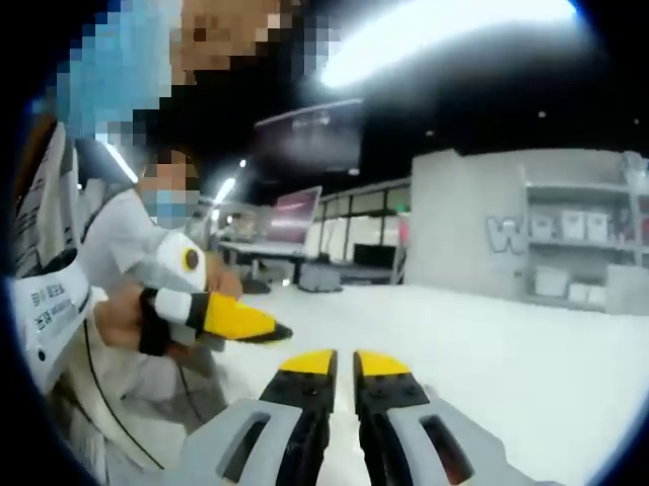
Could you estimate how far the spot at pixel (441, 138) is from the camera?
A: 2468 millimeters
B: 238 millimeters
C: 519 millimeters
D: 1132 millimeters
A
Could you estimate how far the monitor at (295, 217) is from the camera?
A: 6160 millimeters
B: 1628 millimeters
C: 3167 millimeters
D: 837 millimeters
D
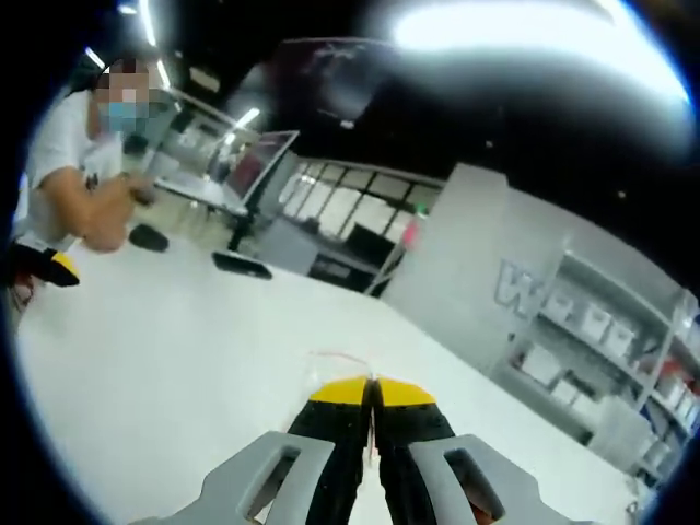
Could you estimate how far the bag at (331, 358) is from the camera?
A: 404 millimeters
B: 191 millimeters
A
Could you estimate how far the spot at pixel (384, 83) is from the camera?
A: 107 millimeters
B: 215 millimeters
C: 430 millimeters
C
